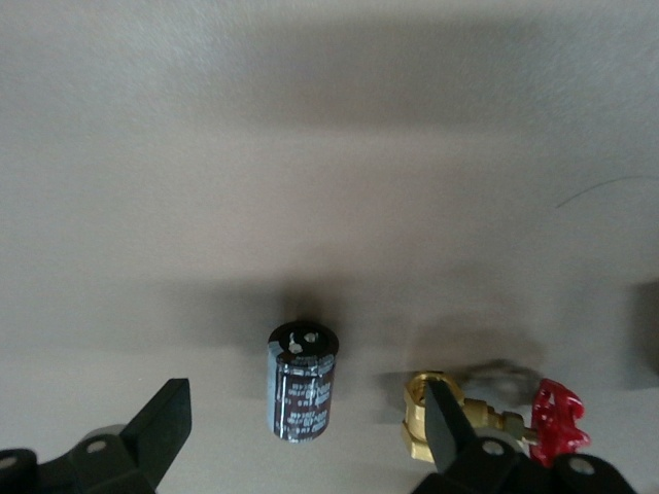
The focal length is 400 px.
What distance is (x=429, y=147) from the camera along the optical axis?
0.150 metres

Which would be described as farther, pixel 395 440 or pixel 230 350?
pixel 395 440

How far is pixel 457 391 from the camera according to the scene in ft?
0.600

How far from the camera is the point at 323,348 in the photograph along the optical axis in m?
0.168

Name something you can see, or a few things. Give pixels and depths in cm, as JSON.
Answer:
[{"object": "red handle", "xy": [557, 420], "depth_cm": 16.0}, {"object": "black capacitor", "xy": [303, 382], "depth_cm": 16.3}]

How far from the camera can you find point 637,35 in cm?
13.3

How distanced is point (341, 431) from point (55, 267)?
0.161 meters

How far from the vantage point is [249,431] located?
215mm

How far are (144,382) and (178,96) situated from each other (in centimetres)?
14.2

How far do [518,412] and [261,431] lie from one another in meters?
0.135

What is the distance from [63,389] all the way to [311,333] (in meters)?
0.139

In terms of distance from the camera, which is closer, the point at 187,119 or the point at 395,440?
the point at 187,119

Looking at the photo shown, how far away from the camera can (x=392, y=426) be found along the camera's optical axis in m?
0.210

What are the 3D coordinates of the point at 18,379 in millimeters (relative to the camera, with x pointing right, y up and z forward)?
(-162, -66, 203)

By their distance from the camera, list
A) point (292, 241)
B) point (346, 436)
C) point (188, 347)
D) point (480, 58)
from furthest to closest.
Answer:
point (346, 436) → point (188, 347) → point (292, 241) → point (480, 58)

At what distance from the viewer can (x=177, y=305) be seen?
0.598ft

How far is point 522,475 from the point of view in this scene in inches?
3.91

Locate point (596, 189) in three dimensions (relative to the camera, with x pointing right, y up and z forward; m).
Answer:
(0.103, 0.024, 0.155)
